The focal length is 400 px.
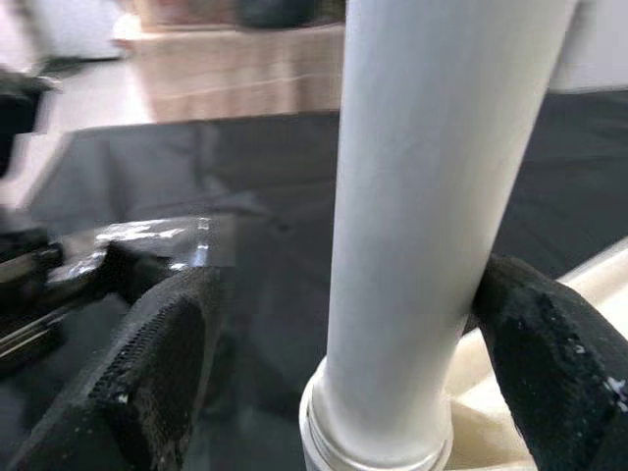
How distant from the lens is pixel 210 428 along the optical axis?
18.2 centimetres

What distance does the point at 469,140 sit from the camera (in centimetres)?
6.4

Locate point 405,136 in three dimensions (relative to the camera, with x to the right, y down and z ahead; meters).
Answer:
(0.014, -0.015, 0.064)

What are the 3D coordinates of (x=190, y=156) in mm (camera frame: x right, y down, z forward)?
(-128, -77, 400)

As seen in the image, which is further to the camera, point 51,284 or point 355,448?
point 51,284

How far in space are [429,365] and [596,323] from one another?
0.117ft

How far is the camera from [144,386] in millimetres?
63

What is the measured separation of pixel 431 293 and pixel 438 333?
0.01 meters

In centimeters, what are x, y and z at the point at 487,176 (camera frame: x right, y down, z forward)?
(2.9, -1.0, 6.8)

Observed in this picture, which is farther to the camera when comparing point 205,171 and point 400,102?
point 205,171

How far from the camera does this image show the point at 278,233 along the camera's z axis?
299 millimetres

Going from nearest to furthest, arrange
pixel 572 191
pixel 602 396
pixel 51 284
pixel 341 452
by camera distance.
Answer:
pixel 602 396 → pixel 341 452 → pixel 51 284 → pixel 572 191

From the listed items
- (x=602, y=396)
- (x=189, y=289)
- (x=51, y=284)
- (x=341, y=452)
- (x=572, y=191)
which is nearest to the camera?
(x=602, y=396)

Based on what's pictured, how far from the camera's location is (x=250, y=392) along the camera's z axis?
0.643ft

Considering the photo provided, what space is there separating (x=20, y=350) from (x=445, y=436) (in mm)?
148

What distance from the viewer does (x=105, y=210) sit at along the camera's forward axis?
0.33 m

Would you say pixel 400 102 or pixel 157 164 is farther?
pixel 157 164

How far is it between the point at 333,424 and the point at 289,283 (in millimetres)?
154

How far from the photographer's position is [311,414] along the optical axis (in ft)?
0.36

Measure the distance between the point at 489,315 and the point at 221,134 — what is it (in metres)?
0.40

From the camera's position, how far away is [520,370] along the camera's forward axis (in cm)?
7.5

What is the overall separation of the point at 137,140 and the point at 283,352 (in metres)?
0.32

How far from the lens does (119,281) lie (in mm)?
176
